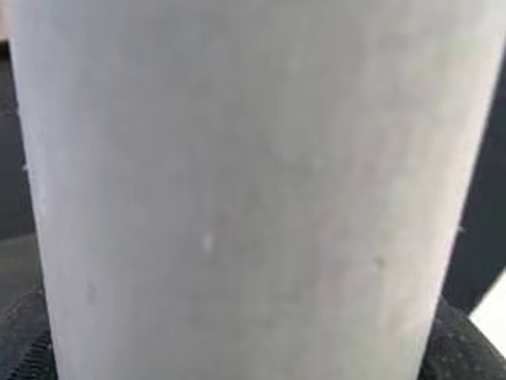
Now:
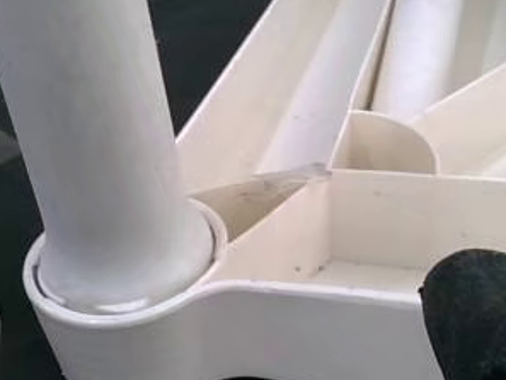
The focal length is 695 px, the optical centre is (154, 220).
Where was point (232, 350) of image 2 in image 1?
out of view
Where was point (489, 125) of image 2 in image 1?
out of view
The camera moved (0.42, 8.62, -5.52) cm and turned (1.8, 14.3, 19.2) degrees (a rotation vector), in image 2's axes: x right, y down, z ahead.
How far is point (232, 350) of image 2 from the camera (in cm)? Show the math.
In image 1: out of view, so can't triangulate
Depth by eye ≈ 18.2 cm
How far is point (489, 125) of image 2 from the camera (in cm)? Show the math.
In image 1: out of view, so can't triangulate
Depth by eye ≈ 23.1 cm
